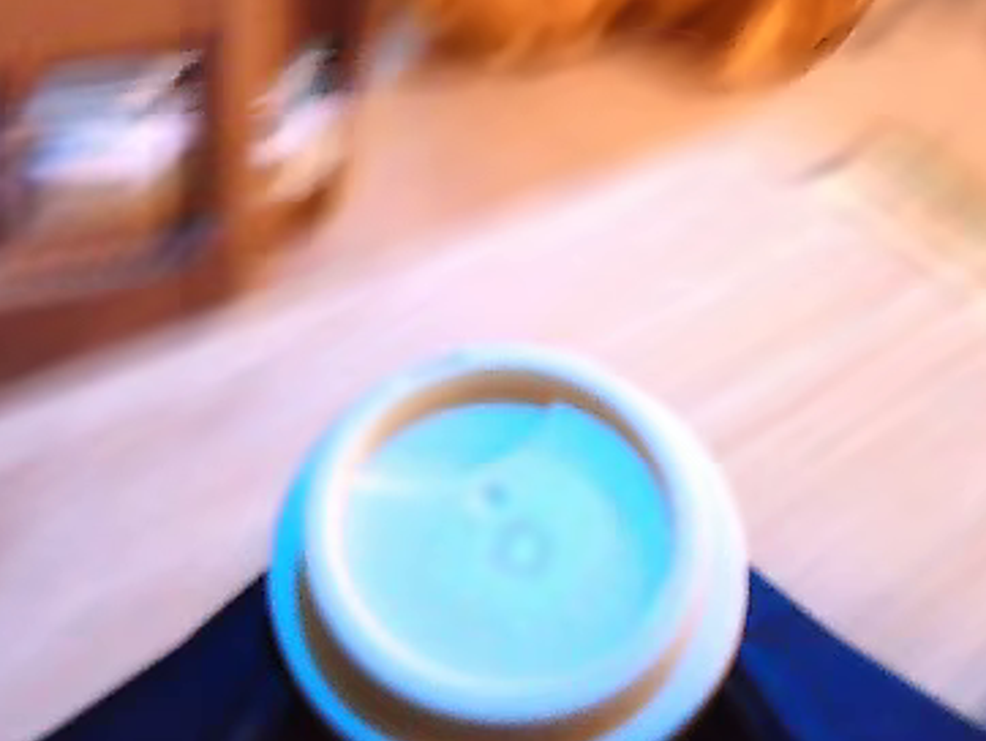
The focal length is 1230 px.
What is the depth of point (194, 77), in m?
0.461
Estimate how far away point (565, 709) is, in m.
0.082
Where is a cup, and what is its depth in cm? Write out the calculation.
Location: (510, 573)
Edges: (345, 414), (669, 737)
Span in pixels = sqrt((669 - 345)**2 + (737 - 414)**2) = 457 px
True span ~ 3.3 cm
Distance = focal length * true span / span in pixels = 1230 * 3.3 / 457 = 8.9 cm
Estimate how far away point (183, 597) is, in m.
0.236
